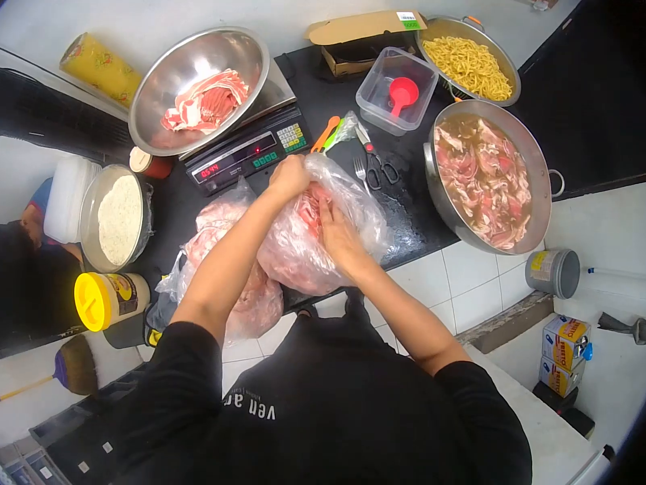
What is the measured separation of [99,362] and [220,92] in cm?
185.9

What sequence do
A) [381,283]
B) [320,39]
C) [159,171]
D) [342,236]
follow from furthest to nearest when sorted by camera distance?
1. [159,171]
2. [320,39]
3. [342,236]
4. [381,283]

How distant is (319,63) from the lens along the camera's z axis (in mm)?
628

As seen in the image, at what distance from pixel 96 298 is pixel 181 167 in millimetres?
463

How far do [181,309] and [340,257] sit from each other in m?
0.254

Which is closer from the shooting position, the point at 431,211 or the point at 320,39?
the point at 320,39

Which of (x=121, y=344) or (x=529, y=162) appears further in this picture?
(x=121, y=344)

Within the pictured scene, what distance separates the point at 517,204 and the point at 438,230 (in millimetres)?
252

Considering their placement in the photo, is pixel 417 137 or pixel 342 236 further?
pixel 417 137

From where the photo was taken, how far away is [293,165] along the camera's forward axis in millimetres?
398

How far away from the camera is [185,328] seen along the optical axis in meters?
0.237

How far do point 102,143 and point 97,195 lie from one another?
0.300 m

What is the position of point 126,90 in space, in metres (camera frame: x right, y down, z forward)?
(-0.505, -0.413, 0.403)

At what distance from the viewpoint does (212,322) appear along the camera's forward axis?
0.962ft

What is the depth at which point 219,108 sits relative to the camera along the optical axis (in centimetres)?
49.6

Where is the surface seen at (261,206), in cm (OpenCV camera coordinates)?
(-9.2, -5.4, 36.1)

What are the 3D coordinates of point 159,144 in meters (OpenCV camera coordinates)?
(-0.442, -0.275, 0.534)

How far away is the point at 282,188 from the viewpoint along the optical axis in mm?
380

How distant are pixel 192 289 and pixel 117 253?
0.598 meters

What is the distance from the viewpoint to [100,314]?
416 mm

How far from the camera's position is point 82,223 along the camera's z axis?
1.779ft

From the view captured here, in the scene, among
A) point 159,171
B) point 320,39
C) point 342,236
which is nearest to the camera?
point 342,236

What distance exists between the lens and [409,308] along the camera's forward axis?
1.162 feet
